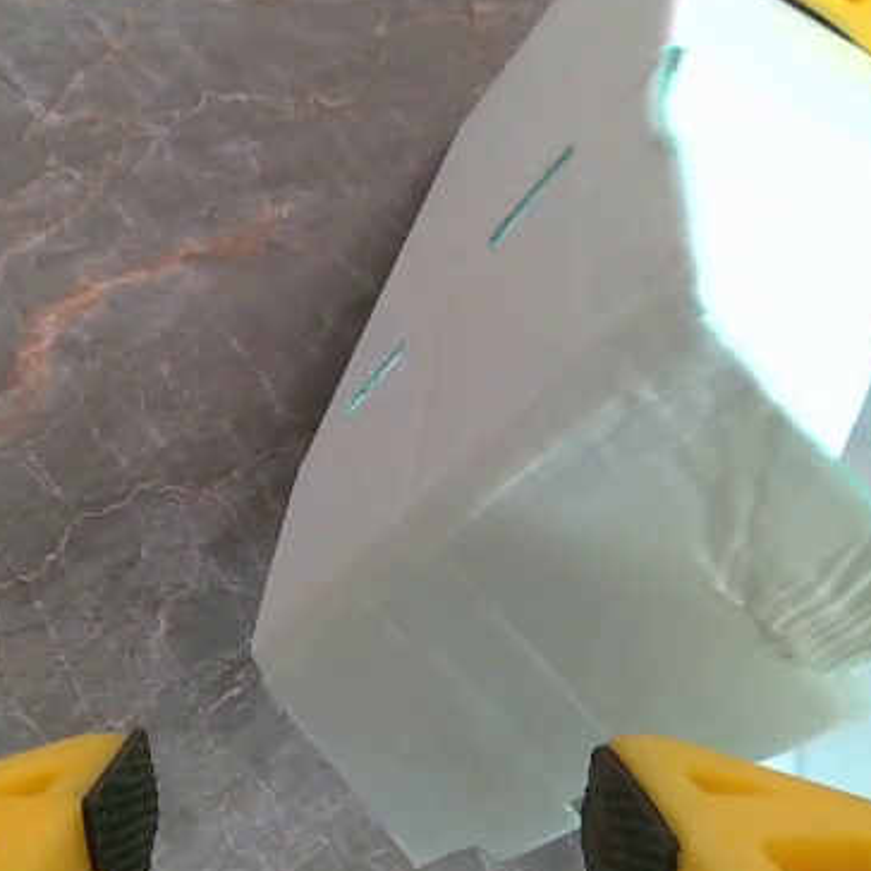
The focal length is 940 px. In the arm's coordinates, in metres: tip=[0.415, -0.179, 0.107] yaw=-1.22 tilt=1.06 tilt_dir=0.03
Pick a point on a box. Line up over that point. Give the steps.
Box: pixel (608, 455)
Spot straight below the gripper: (119, 861)
Offset right in the picture ≈ 0.018 m
Offset up in the picture ≈ 0.031 m
Picture right, in the arm's axes = (cos(yaw), sin(yaw)) = (cos(-1.22), sin(-1.22)) = (0.344, -0.939)
Picture up, in the arm's axes = (-sin(yaw), cos(yaw)) = (0.939, 0.344)
Move = offset right × picture right + offset up × picture up = 0.018 × (0.344, -0.939) + 0.031 × (0.939, 0.344) = (0.035, -0.006) m
Target = tip + move = (0.415, -0.179) + (0.035, -0.006) = (0.450, -0.185) m
Distance to move = √(0.035² + (-0.006)²) = 0.036 m
Lined up already (within 0.02 m)? 0.036 ≥ 0.02, so no
